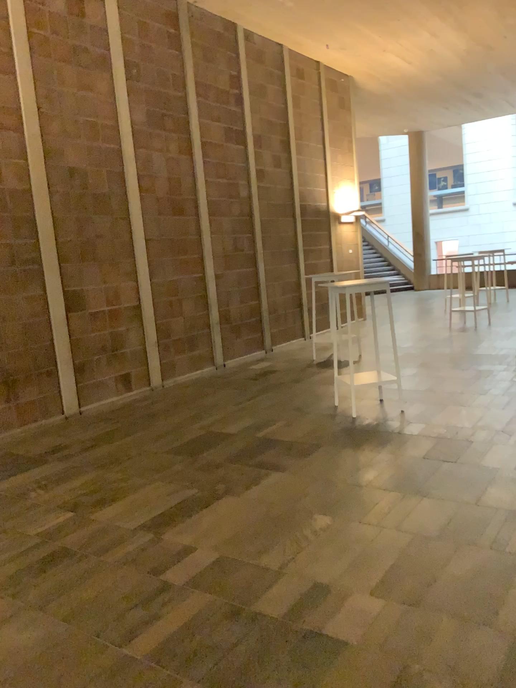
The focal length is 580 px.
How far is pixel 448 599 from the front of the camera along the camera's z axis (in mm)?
2369

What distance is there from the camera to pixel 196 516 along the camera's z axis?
3348 millimetres

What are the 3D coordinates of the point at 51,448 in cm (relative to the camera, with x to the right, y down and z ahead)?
(-172, 88, 475)

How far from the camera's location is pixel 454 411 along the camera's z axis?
15.9 ft

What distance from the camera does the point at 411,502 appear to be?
10.8ft

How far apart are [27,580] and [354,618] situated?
159 cm

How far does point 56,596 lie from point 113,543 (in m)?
0.50

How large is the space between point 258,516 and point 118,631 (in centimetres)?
111

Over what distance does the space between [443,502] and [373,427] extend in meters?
1.46

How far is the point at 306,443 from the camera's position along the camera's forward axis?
4.45 m

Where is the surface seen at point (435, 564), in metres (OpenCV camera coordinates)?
(0.81, 1.02, 2.63)

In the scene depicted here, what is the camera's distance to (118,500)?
368 centimetres

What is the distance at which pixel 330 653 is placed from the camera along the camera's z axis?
2107 mm

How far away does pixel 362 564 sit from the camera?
2682mm

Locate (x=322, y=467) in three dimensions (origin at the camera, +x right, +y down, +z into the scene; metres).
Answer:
(0.43, 0.86, 3.93)

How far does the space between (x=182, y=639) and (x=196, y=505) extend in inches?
49.6

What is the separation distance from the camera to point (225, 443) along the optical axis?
15.1ft
